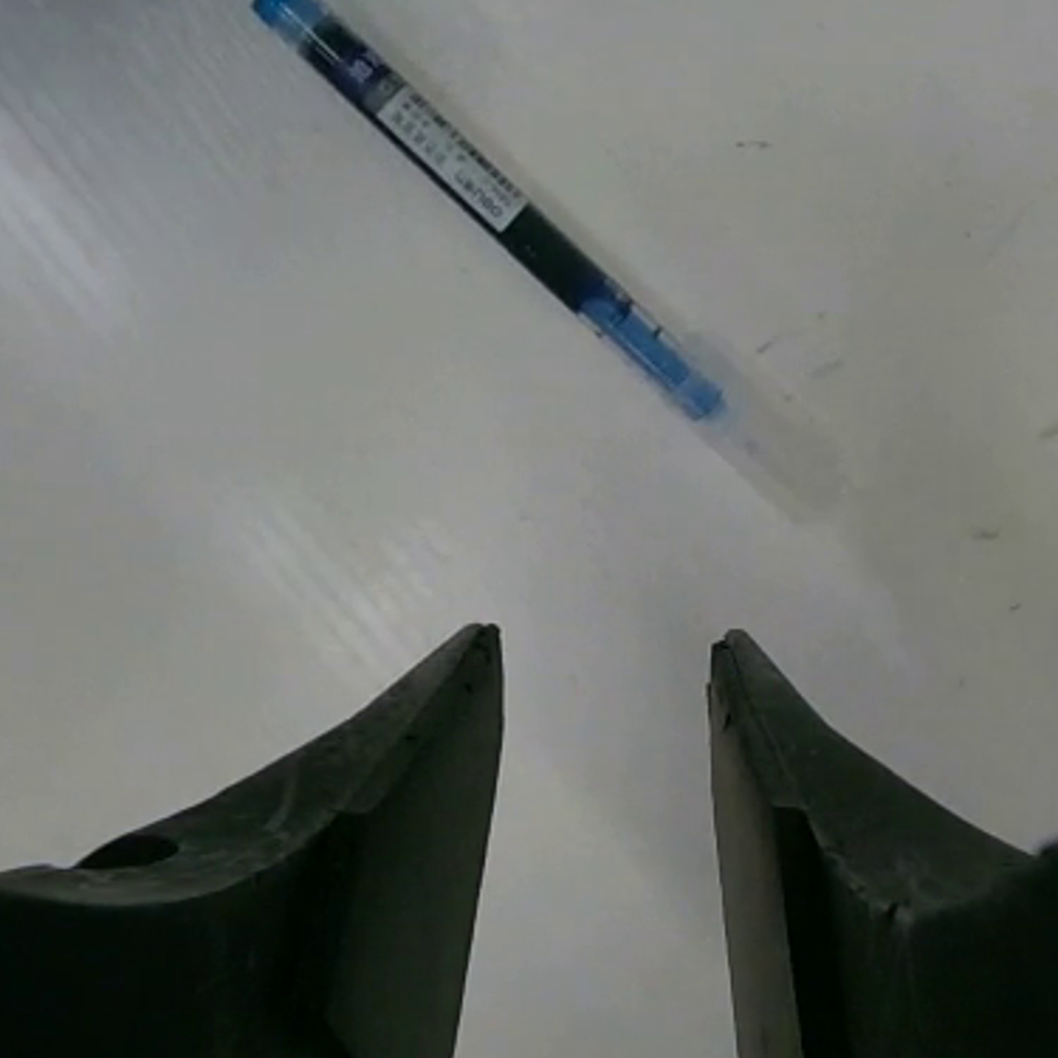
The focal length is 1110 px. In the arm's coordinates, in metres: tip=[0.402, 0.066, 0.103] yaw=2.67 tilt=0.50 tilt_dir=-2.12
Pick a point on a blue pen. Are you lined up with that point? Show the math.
Blue pen: at (286, 7)
Where the gripper would land: (602, 447)
Gap right in the image ≈ -0.055 m
Gap up in the image ≈ 0.083 m
Image right, in the arm's axes = (cos(yaw), sin(yaw)) = (cos(2.67), sin(2.67)) = (-0.891, 0.454)
Image up, in the arm's axes = (-sin(yaw), cos(yaw)) = (-0.454, -0.891)
Move = gap right × image right + gap up × image up = -0.055 × (-0.891, 0.454) + 0.083 × (-0.454, -0.891) = (0.011, -0.099) m
New position = tip + move = (0.402, 0.066) + (0.011, -0.099) = (0.413, -0.033) m
Distance to move = √(0.011² + (-0.099)²) = 0.100 m
Lined up (within 0.02 m)? 0.100 ≥ 0.02, so no
